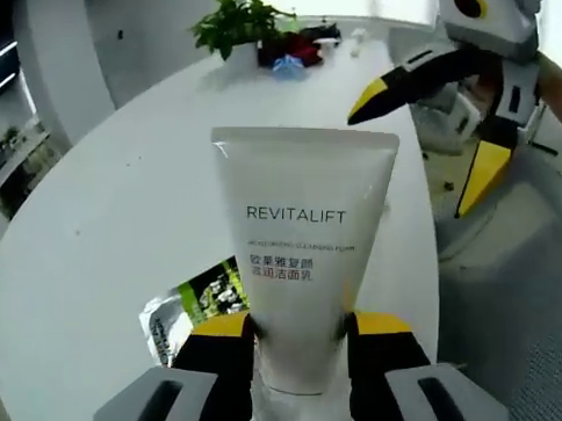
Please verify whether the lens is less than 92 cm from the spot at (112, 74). no
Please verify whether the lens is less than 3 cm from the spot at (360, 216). no
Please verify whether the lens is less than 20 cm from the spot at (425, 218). no
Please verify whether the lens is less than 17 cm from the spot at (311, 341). yes
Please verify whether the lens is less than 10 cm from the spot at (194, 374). yes
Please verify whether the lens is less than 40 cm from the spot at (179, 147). no
